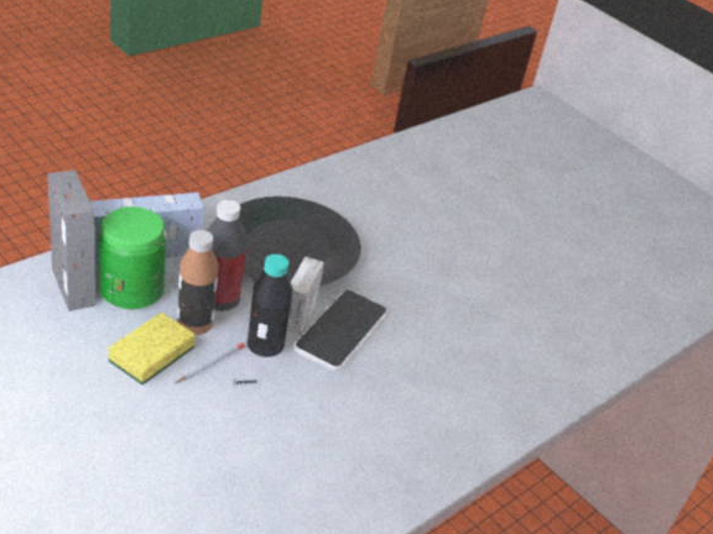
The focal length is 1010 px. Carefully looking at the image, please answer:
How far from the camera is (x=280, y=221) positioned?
5.318 ft

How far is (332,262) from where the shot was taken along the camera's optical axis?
1555 millimetres

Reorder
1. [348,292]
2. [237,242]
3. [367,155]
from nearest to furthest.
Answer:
1. [237,242]
2. [348,292]
3. [367,155]

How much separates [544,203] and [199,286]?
712mm

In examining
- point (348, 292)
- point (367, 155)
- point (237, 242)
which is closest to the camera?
point (237, 242)

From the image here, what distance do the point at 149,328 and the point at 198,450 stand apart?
0.200 meters

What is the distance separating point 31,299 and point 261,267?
1.086 feet

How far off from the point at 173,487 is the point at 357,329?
0.371 m

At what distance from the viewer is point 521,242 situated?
1685mm

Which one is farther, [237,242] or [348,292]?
[348,292]

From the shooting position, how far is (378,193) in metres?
1.731

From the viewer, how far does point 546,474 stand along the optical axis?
2489mm

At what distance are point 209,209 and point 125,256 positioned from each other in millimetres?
292

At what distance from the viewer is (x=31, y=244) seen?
9.345ft

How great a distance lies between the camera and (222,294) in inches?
56.14

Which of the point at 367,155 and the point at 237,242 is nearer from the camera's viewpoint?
the point at 237,242

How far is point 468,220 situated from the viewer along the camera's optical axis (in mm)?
1711

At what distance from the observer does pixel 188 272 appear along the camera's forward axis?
1.334 meters

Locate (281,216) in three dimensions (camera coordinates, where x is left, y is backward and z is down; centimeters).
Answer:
(12.1, -162.8, -8.1)

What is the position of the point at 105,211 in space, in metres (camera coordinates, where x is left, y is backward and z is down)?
(0.355, -1.436, -0.078)

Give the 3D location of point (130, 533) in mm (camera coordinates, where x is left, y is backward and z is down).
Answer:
(255, -1145, 301)

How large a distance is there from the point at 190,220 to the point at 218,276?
126 millimetres

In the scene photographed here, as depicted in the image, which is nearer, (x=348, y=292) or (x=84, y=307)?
(x=84, y=307)
